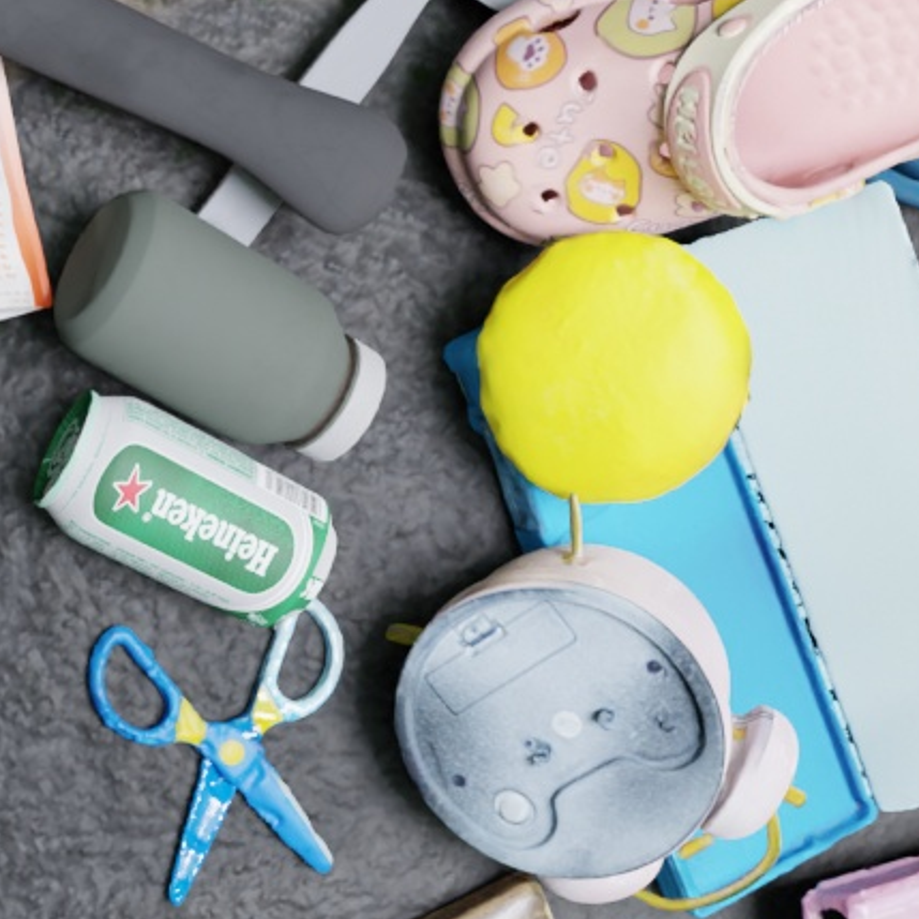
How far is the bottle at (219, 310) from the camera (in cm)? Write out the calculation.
Endpoints: (71, 246), (372, 421)
Physical size ≈ 11.8 cm
Apparent size = √((372 - 71)² + (421 - 246)²) = 348 px
Focal length ≈ 1970 px
Depth = focal length · physical size / apparent size = 1970 · 11.8 / 348 = 66.8 cm
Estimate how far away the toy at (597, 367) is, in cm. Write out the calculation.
Endpoints: (478, 367), (751, 367)
Physical size ≈ 9.3 cm
Apparent size = 751 - 478 = 273 px
Depth = focal length · physical size / apparent size = 1970 · 9.3 / 273 = 67.1 cm
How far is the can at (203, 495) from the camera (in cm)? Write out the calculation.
Endpoints: (47, 443), (326, 582)
Physical size ≈ 10.9 cm
Apparent size = √((326 - 47)² + (582 - 443)²) = 312 px
Depth = focal length · physical size / apparent size = 1970 · 10.9 / 312 = 68.8 cm
